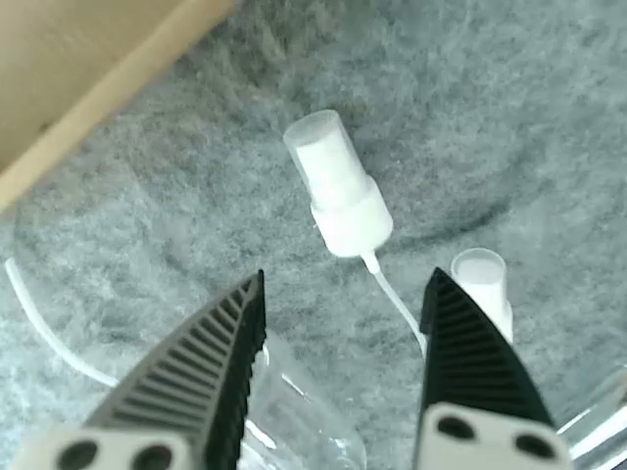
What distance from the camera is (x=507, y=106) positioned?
0.467 ft

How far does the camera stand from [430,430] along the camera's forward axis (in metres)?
0.074

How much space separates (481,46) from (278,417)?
0.578 feet

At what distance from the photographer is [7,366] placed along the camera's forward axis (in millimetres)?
197

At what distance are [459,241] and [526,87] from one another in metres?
0.056

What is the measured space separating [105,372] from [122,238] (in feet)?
0.235

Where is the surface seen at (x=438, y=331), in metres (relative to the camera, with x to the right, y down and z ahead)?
(0.030, 0.022, 0.104)

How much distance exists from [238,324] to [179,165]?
0.069 meters

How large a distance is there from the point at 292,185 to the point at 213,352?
73 millimetres

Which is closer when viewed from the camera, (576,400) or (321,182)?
(321,182)

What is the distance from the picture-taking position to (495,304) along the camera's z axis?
0.154m

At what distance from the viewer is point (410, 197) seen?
6.18 inches

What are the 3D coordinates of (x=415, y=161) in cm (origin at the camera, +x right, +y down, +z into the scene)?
(3.5, -2.6, 15.1)

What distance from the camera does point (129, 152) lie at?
15.0 centimetres

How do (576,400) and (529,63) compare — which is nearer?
(529,63)

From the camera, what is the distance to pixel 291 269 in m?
0.172

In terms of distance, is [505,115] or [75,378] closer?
[505,115]

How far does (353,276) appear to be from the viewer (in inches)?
6.82

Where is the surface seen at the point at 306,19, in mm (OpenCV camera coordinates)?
(-2, -65, 132)

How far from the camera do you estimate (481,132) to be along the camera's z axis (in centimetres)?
14.6

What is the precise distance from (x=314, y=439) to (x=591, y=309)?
0.457 ft
